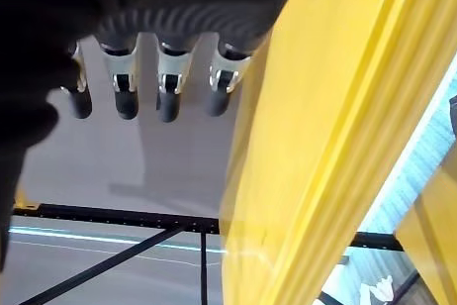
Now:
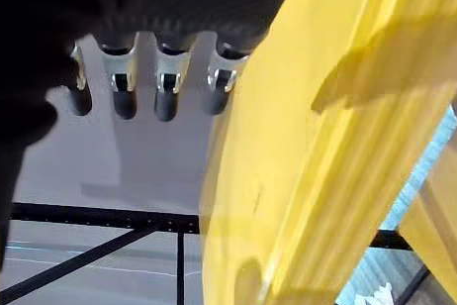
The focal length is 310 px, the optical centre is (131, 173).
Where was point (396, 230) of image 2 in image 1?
[393, 234]
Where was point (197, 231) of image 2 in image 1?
[217, 231]
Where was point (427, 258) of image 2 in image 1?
[417, 261]
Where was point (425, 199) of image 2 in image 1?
[418, 209]
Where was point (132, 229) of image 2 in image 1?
[162, 231]
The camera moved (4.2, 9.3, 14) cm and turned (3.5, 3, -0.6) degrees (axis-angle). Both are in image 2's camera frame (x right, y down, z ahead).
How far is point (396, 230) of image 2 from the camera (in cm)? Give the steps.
Match in image 1: (393, 234)
Lens distortion: small
With the camera's turn undone = (393, 234) rotated by (-3.5, -3, 0.6) degrees = (369, 254)
Shift in x = 369 − 396 = -27 px
Pixels from centre = 369 − 131 = 238 px
Depth = (focal length × move right − pixels from centre × move ahead) ÷ shift = (310 × 4.2 − 238 × 14) ÷ (-27) = (1302 − 3332) ÷ (-27) = -2030 ÷ (-27) = 75.2 cm
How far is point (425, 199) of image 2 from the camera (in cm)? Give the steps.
Match in image 1: (418, 209)
Lens distortion: small
With the camera's turn undone = (418, 209) rotated by (-3.5, -3, 0.6) degrees = (391, 229)
Shift in x = 391 − 425 = -34 px
Pixels from centre = 391 − 131 = 260 px
Depth = (focal length × move right − pixels from centre × move ahead) ÷ shift = (310 × 4.2 − 260 × 14) ÷ (-34) = (1302 − 3640) ÷ (-34) = -2338 ÷ (-34) = 68.8 cm
